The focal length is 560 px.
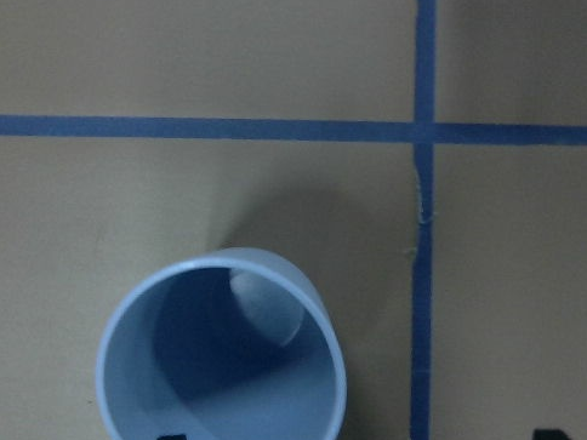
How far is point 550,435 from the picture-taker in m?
0.13

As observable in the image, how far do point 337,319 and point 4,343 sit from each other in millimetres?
165

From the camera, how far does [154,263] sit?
27.3 cm

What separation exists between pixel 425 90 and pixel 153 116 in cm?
12.7

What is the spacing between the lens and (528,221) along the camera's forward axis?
0.854 feet

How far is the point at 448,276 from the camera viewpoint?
10.42 inches

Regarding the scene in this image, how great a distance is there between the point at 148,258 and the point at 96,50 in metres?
0.10

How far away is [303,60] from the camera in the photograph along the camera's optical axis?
261 mm

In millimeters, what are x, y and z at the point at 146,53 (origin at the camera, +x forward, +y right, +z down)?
(265, -68, -77)

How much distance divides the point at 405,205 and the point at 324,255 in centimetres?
4.5

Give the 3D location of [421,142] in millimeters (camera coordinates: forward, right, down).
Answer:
(260, 60, -36)

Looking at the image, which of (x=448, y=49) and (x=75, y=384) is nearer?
(x=448, y=49)

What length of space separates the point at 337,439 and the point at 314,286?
0.08 m

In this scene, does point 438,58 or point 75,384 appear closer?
point 438,58

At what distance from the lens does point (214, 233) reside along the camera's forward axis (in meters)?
0.27

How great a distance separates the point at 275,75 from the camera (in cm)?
26.2

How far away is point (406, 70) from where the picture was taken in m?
0.26

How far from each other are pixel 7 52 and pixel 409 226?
0.672 ft

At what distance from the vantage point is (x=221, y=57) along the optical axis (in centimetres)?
26.3

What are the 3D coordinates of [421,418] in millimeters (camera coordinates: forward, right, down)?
(270, 63, 98)
